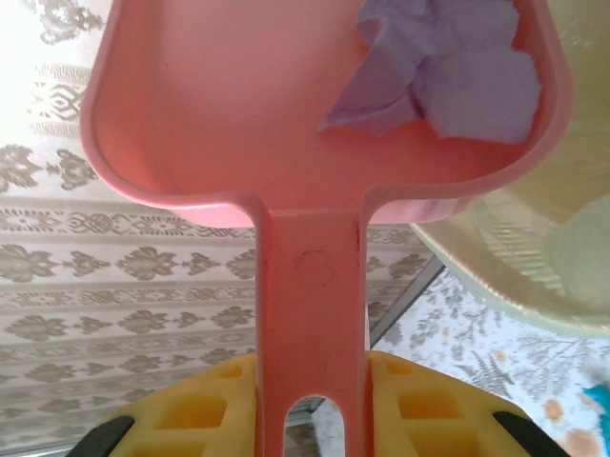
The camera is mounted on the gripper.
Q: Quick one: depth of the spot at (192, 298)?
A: 0.550m
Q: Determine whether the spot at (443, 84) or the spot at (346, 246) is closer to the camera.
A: The spot at (346, 246)
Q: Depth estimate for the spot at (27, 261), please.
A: 0.415m
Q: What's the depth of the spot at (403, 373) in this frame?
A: 0.080m
